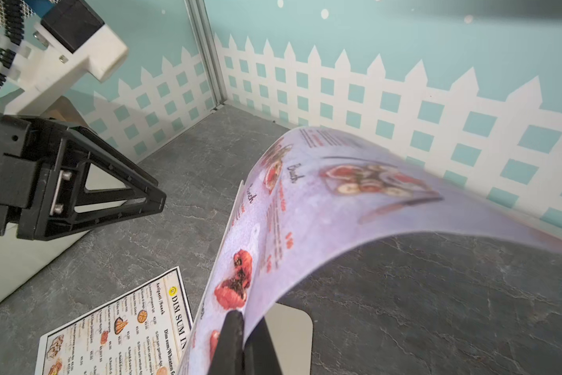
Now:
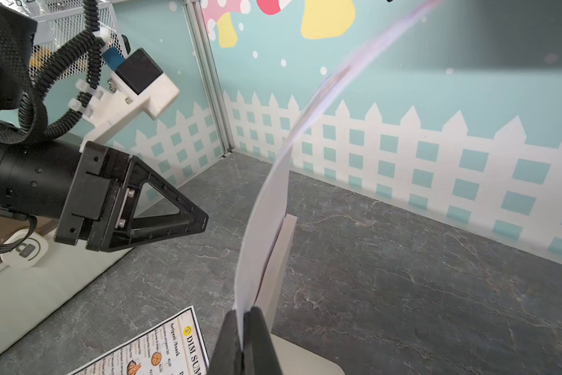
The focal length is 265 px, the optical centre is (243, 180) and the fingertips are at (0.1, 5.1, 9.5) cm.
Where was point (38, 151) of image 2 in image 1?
out of view
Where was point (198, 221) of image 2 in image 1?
[153, 201]
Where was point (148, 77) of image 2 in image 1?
[85, 29]
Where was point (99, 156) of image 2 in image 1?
[19, 135]
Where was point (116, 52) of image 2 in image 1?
out of view
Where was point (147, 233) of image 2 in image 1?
[94, 216]
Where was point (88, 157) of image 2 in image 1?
[5, 136]
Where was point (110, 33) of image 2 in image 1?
out of view
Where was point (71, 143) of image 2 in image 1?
out of view
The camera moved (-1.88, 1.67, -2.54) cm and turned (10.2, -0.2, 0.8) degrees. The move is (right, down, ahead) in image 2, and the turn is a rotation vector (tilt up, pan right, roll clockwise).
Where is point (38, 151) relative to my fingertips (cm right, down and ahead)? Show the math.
Match in image 1: out of view, so can't triangulate
Depth ≈ 18.6 cm
Right of the camera = (x − centre x) × depth / focal length = (38 − 243) × 18.6 / 265 = -14.4 cm
Down from the camera = (y − centre y) × depth / focal length = (151 − 180) × 18.6 / 265 = -2.0 cm
Offset = (right, down, depth) − fingertips = (-14.4, -2.0, 18.6) − (0.1, 5.1, 9.5) = (-14.5, -7.1, 9.1) cm
Between the fingers? no
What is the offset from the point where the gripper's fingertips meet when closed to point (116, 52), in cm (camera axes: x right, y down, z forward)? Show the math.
Match in image 1: out of view, so can't triangulate
Depth ≈ 21.8 cm
Right of the camera ≈ -10.5 cm
Down from the camera ≈ -9.8 cm
Offset = (right, down, depth) − fingertips = (-10.5, -9.8, 21.8) − (0.1, 5.1, 9.5) = (-10.6, -14.9, 12.3) cm
Between the fingers? no
